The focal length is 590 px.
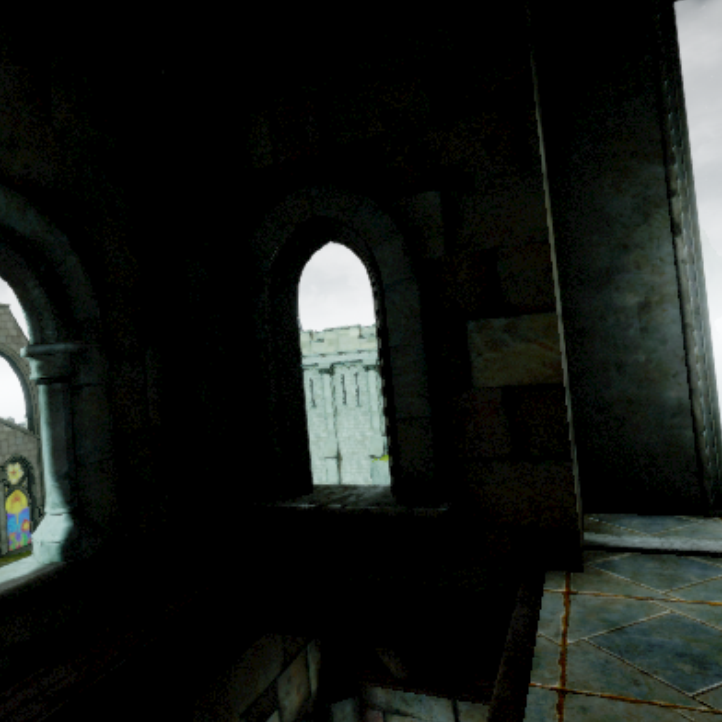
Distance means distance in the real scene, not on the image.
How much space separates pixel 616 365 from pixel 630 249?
0.85m

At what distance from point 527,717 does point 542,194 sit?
2.62m

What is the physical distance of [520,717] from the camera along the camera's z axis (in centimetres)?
231

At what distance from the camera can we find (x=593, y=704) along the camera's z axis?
7.52 ft

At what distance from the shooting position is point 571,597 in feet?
10.5

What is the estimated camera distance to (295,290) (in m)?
4.23

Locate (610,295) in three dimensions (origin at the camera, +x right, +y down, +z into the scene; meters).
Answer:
(1.82, -0.50, 4.56)

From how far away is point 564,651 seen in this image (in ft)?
8.78

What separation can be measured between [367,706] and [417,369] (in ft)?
12.3

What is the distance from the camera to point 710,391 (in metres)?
4.45

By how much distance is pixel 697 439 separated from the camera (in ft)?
14.5

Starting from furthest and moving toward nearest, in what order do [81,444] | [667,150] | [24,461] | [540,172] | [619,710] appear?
1. [24,461]
2. [667,150]
3. [540,172]
4. [81,444]
5. [619,710]

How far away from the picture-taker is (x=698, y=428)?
4397 mm

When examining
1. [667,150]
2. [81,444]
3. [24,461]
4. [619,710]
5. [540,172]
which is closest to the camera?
[619,710]

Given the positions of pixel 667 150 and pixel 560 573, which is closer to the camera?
pixel 560 573

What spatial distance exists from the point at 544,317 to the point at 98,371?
8.65 ft

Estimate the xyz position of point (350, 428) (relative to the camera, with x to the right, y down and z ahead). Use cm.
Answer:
(-84, 439, 3950)

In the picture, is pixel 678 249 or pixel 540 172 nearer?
pixel 540 172

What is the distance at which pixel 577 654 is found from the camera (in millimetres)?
2643

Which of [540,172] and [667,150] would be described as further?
[667,150]

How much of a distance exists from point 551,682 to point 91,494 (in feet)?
8.09

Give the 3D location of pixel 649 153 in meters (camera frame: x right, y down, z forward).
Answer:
(2.05, -1.50, 4.43)

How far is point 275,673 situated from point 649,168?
487cm
